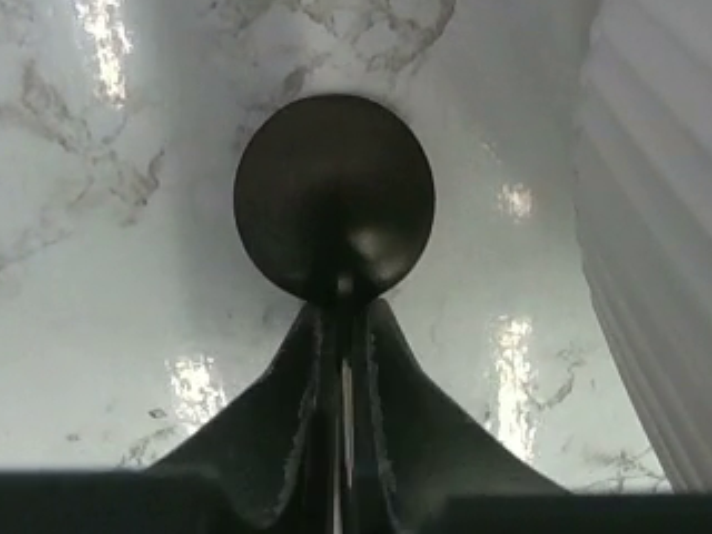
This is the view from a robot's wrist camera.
> How far off is the surface at 265,1 from whoever took this picture?
~120 mm
> Could you estimate how far the surface at 497,228 is from the camera?
~146 mm
> Please estimate how far the surface at 299,486 lies from the surface at 497,228.
~79 mm
> Which is farther from the spot the photo was taken from, the surface at 299,486 or the surface at 23,67?
The surface at 23,67
> How far away from the viewer does the surface at 143,241 sit?
~140 mm
> What's the camera's distance to the surface at 290,234?
~135 mm
